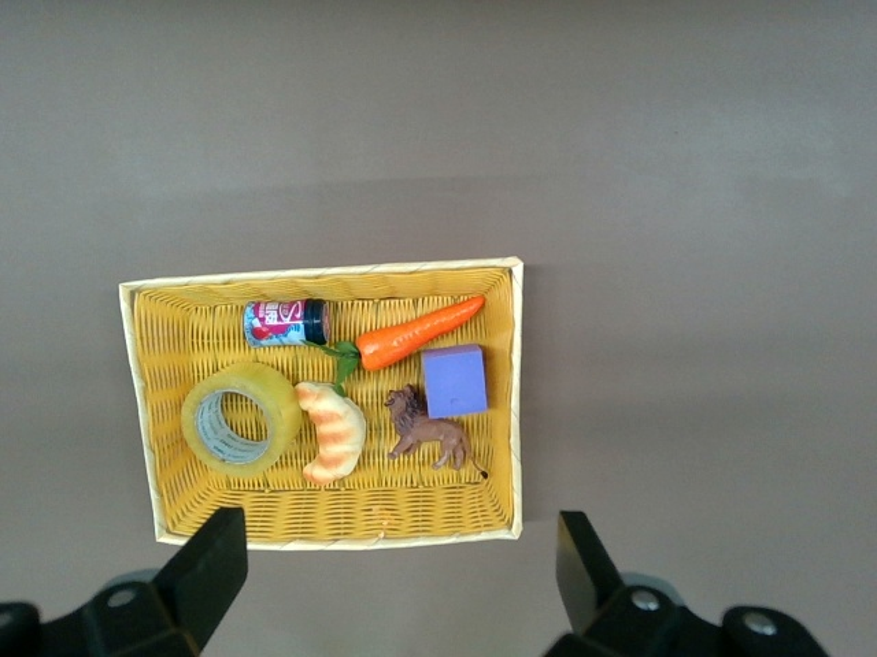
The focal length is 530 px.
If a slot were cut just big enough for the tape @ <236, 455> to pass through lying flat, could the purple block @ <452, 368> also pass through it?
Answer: Yes.
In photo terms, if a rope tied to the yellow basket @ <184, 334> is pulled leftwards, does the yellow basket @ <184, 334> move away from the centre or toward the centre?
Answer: Away from the centre.
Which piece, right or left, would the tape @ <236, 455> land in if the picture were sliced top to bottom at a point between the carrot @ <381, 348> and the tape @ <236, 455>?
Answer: Left.
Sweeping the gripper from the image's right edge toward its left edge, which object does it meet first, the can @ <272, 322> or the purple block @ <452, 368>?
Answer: The purple block.
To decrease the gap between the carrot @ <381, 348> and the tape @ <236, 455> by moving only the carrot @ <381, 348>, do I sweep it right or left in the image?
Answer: Left.
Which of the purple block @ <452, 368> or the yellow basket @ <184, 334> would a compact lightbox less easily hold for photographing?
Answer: The yellow basket.
